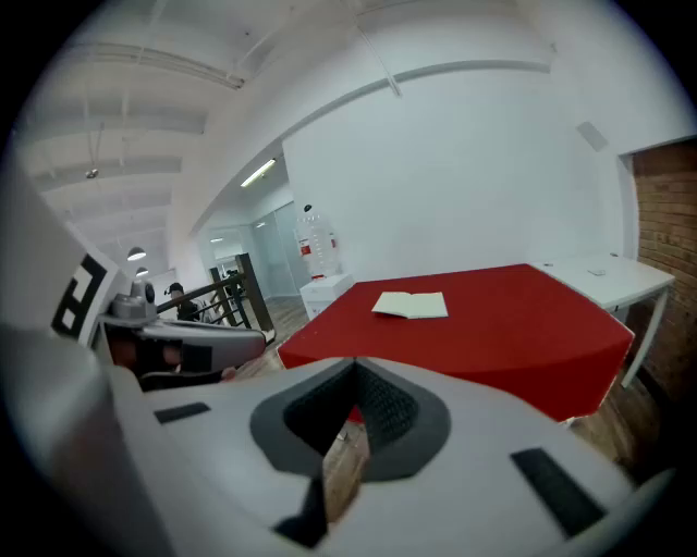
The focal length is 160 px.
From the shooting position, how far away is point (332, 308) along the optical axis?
0.897 m

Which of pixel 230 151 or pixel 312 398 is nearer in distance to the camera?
pixel 312 398

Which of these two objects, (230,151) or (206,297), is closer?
(230,151)

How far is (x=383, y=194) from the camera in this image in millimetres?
1004

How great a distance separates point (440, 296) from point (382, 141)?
101.7 centimetres

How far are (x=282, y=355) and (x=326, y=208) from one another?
1.048 metres

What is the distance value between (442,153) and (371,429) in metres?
1.212

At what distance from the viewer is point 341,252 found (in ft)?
4.153

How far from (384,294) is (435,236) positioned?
1.657ft

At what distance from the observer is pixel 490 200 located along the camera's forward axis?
74.7 cm

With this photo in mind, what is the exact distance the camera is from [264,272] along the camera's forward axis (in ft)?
16.353

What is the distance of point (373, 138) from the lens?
90.9 cm

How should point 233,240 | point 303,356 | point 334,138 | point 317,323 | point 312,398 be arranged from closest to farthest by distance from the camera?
1. point 312,398
2. point 303,356
3. point 317,323
4. point 334,138
5. point 233,240

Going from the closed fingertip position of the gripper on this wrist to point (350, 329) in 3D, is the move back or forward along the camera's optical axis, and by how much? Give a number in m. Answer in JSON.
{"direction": "forward", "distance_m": 0.538}

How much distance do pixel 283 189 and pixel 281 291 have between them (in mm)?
2904

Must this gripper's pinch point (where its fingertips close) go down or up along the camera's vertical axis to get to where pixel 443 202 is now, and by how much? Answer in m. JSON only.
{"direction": "up", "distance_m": 0.502}

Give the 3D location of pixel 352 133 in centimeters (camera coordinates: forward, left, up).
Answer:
(94.8, 0.0, 102.1)

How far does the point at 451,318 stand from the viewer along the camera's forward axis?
52.8 cm

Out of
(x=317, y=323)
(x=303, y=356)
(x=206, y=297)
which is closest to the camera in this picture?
(x=303, y=356)

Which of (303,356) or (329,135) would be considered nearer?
(303,356)

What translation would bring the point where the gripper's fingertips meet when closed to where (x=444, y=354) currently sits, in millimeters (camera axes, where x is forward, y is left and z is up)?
(279, -256, -154)

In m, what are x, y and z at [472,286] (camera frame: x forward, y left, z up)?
(0.703, -0.586, -0.047)

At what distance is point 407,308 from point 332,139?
127.0 centimetres

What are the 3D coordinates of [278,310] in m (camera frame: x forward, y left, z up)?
(3.796, 1.814, -0.822)

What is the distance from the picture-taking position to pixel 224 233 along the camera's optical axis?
4.235 m

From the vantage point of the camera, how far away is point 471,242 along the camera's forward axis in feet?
2.847

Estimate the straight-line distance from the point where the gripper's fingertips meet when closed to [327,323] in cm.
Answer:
65.8
